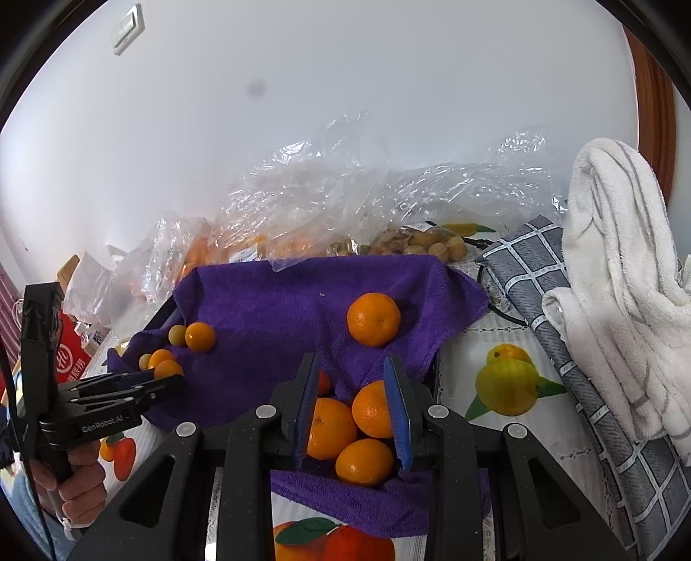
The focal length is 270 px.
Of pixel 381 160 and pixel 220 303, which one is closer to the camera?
pixel 381 160

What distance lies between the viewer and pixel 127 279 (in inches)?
14.29

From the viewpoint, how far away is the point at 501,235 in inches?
10.70

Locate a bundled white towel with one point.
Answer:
[613, 258]

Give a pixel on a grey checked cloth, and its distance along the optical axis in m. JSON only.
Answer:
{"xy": [531, 258], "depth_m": 0.197}

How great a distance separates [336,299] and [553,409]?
218mm

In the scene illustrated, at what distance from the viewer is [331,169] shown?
0.277 m

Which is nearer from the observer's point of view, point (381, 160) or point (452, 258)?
point (381, 160)

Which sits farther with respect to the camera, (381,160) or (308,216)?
(308,216)

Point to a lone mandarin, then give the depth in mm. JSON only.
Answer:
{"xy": [373, 319], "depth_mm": 197}

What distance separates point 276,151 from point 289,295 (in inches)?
7.18

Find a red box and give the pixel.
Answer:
(71, 357)

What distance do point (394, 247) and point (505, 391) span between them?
17.5 cm

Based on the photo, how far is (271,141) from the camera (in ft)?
1.019

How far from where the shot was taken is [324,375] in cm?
18.9

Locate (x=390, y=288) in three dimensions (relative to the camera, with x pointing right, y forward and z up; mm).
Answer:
(36, 237, 5)

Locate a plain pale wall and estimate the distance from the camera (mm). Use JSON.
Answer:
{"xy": [345, 107], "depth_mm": 269}

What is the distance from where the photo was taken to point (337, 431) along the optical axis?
0.140m

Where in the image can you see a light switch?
[127,28]

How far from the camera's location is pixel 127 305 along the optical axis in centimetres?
40.1

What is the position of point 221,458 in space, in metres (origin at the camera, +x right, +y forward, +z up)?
(-0.039, 0.063, -0.050)

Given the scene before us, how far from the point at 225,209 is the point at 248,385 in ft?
0.928

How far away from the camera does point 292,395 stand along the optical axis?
0.279 feet
